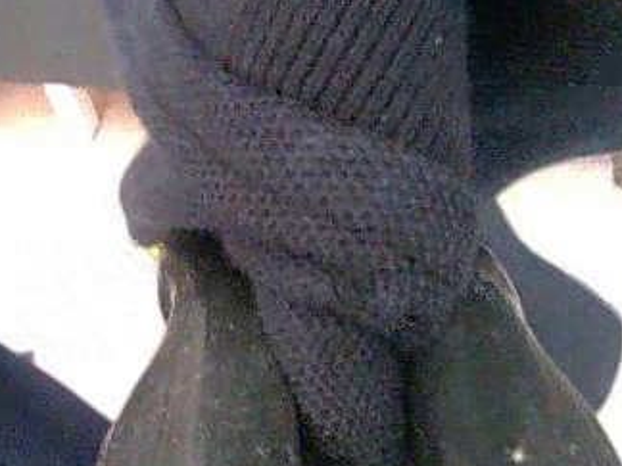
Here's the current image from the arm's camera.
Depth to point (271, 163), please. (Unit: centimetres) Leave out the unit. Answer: 6.4
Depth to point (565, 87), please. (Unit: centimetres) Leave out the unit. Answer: 8.2
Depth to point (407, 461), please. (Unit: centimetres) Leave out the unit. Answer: 6.4
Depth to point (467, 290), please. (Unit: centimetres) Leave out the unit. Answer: 6.8
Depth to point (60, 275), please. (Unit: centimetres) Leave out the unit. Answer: 100.4
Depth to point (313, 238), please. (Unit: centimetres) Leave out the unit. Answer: 6.2
